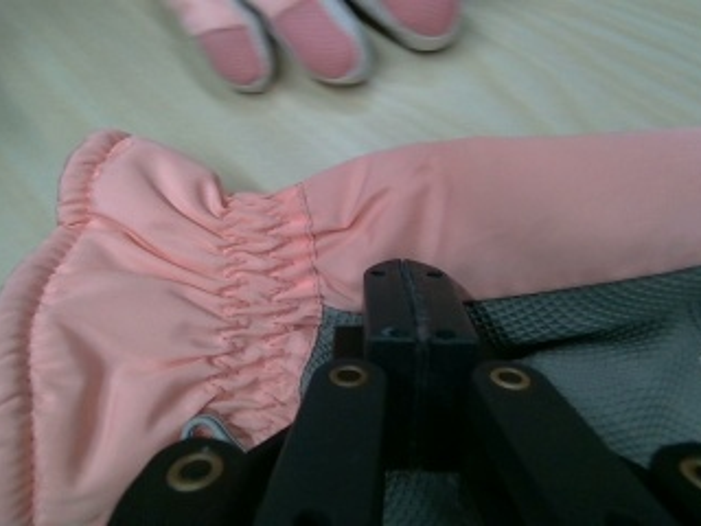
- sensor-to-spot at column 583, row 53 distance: 17.1 cm
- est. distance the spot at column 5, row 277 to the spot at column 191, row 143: 7.7 cm
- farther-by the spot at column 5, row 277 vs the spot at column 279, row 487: 10.7 cm
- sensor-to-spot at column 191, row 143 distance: 17.4 cm
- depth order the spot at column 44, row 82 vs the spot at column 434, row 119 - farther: The spot at column 44, row 82
